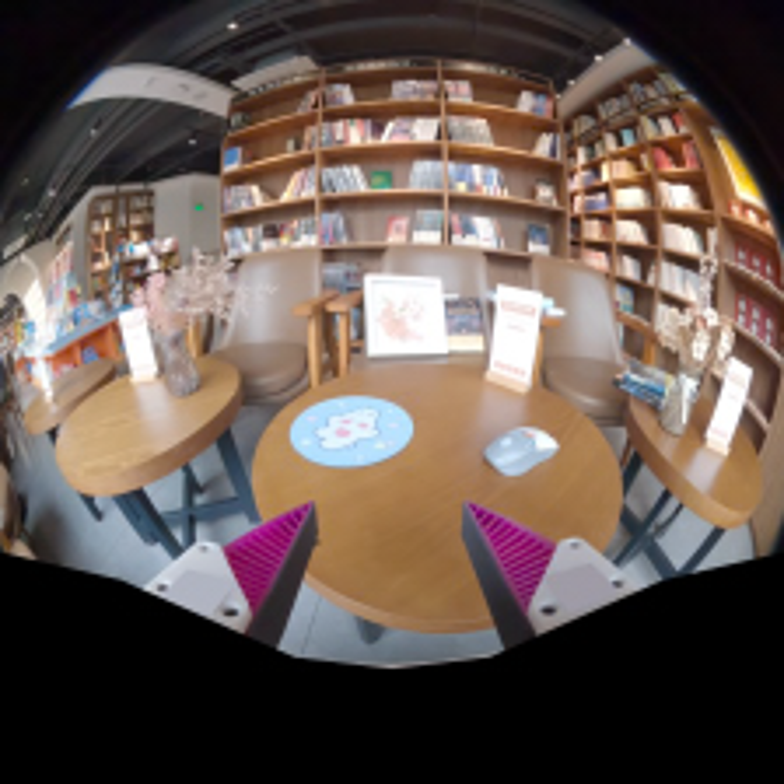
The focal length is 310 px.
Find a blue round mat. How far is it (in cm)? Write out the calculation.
Location: (351, 428)
Opposite edges: (292, 432), (411, 432)
Span in pixels = 411 − 292 = 119 px
Real span ≈ 19.6 cm
Depth = focal length × real span ÷ span in pixels = 310 × 19.6 ÷ 119 = 51.1 cm
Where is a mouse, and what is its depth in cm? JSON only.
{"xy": [519, 449], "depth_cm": 40.1}
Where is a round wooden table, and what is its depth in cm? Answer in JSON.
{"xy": [393, 526], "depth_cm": 32.6}
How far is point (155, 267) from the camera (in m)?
3.722
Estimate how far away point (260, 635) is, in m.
0.060
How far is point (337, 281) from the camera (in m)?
2.050
